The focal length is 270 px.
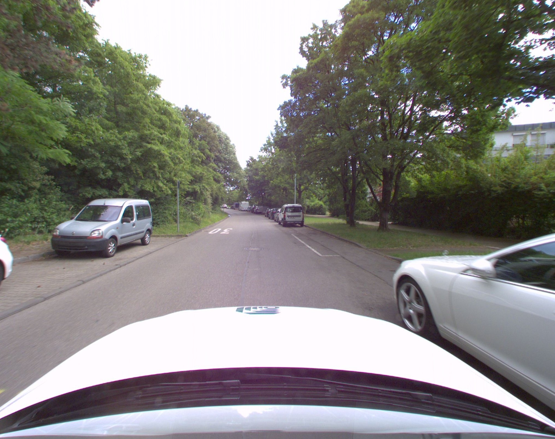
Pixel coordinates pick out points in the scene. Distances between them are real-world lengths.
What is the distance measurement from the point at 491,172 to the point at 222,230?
47.0ft

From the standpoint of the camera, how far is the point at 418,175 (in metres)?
17.4

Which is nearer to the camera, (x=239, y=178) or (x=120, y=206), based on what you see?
(x=120, y=206)

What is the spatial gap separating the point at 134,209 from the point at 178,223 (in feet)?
16.2

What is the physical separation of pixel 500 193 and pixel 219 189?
31.6 meters

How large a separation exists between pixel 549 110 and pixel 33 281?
10.4m

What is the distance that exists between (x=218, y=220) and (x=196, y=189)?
8.30 m

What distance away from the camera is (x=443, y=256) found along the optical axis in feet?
11.8

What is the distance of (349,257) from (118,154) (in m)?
11.8

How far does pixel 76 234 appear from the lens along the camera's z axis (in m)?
7.03

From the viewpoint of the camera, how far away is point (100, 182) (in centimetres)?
1349

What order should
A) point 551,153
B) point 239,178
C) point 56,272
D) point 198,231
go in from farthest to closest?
point 239,178 > point 198,231 > point 551,153 > point 56,272

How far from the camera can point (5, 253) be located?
4.29 metres

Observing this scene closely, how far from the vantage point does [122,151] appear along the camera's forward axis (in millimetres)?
12483

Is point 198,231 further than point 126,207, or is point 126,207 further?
point 198,231

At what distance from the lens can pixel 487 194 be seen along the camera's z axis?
1295 cm

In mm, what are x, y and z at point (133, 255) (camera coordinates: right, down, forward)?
(-4552, 1105, 8037)

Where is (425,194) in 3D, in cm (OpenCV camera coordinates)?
(948, -166, 1821)

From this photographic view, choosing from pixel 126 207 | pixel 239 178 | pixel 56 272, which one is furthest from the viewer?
pixel 239 178

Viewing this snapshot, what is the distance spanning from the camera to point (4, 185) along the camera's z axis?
796 cm

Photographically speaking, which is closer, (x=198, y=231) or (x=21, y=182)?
(x=21, y=182)

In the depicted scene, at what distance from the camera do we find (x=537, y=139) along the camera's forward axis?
451 inches

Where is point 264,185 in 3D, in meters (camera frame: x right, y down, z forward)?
(-2.91, -6.75, 52.55)
